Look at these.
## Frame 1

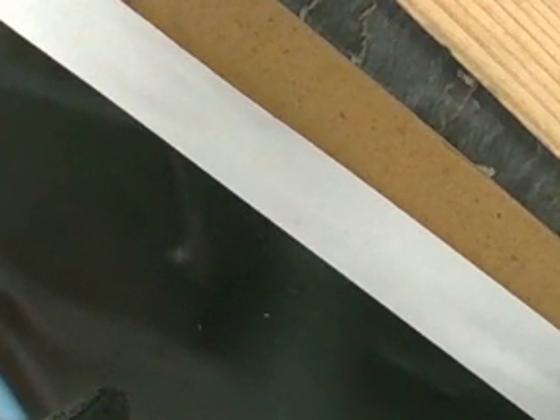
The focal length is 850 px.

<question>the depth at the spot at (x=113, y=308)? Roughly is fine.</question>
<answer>7 in</answer>
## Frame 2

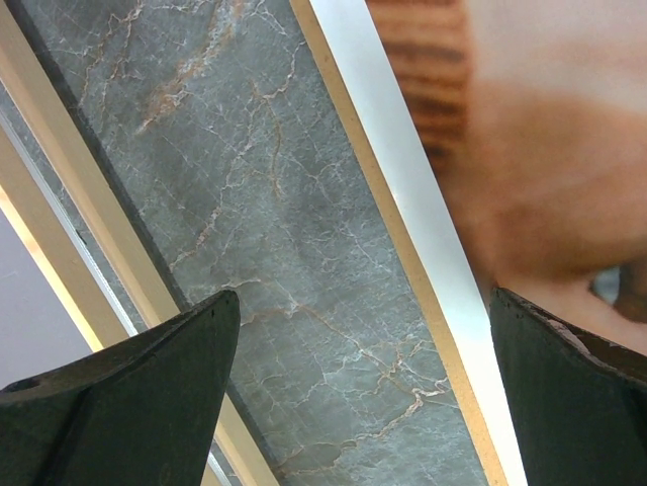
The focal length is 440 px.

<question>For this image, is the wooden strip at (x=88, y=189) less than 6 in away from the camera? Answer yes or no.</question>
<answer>no</answer>
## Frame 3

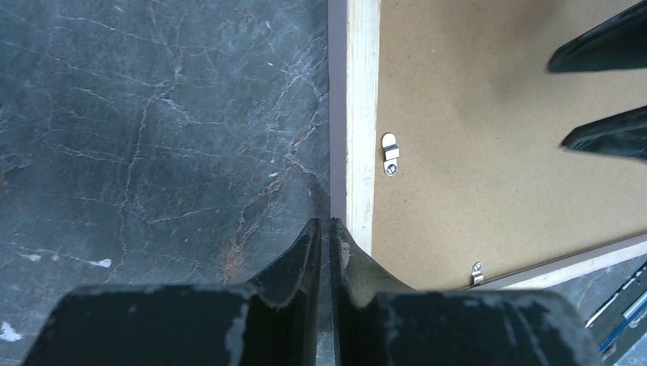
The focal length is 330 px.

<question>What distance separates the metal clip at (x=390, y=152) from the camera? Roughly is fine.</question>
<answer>7 in</answer>
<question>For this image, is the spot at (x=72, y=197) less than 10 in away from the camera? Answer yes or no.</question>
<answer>yes</answer>
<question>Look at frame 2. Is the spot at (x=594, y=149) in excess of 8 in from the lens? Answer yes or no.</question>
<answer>no</answer>
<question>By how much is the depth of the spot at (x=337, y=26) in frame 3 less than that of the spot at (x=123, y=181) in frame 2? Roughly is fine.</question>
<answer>3 in</answer>
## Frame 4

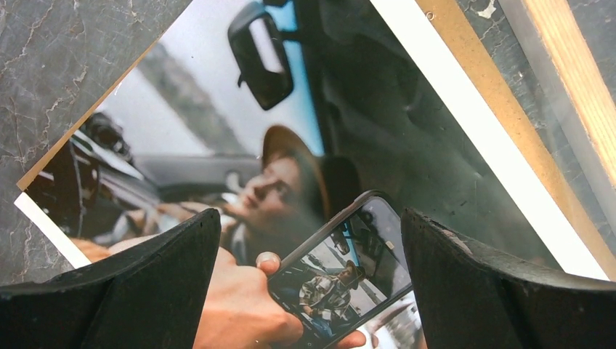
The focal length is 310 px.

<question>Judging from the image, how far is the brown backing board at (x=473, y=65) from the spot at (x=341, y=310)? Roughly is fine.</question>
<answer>7 in</answer>
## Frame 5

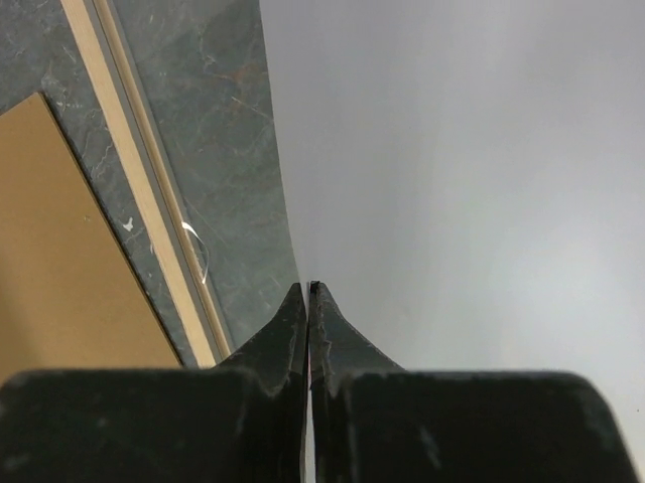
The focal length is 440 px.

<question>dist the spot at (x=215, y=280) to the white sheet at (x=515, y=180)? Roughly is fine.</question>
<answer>8 in</answer>
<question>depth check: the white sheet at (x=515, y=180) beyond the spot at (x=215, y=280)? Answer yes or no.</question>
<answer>no</answer>
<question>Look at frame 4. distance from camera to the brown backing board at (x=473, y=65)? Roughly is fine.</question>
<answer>6 in</answer>
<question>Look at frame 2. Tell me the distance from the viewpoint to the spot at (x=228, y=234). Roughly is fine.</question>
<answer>8 in</answer>
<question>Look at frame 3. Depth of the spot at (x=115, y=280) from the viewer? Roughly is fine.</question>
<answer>6 in</answer>
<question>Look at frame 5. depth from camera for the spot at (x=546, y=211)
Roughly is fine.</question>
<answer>9 in</answer>
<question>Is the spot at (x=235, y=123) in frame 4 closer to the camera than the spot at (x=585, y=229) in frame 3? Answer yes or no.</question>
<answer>yes</answer>
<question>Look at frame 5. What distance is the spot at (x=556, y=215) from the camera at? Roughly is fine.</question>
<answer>9 in</answer>
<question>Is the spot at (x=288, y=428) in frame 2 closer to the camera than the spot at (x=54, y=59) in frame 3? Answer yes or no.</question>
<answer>no</answer>
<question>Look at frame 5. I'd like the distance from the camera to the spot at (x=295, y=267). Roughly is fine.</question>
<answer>11 in</answer>
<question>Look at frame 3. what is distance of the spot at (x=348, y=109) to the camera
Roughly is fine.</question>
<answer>6 in</answer>
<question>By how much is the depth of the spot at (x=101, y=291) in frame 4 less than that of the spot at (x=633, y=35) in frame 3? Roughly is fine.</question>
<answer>3 in</answer>
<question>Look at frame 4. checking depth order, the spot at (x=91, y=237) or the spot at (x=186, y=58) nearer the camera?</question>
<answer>the spot at (x=186, y=58)</answer>
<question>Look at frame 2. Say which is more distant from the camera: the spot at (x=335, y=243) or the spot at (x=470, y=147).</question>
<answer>the spot at (x=335, y=243)</answer>
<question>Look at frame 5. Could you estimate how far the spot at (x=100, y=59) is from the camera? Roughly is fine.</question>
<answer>10 in</answer>
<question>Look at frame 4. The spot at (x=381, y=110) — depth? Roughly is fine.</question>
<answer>7 in</answer>
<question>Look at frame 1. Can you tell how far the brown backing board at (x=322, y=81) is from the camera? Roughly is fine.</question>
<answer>6 in</answer>
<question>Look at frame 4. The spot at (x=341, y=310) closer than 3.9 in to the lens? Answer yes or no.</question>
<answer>no</answer>
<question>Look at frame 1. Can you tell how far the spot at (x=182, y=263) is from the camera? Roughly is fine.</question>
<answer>6 in</answer>
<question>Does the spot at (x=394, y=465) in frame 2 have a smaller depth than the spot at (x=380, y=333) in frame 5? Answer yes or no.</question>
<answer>yes</answer>
